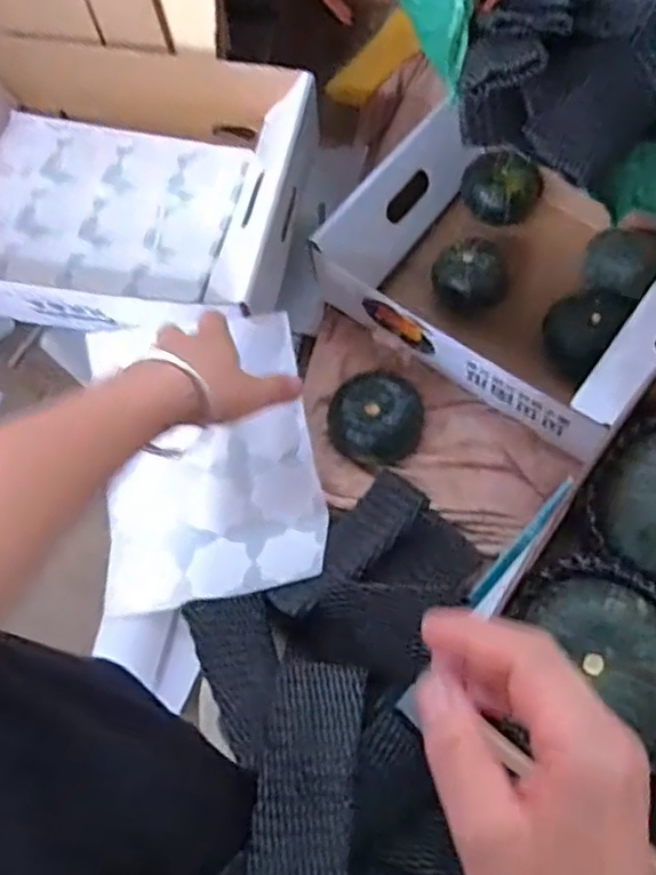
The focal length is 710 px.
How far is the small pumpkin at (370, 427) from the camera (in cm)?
67.4
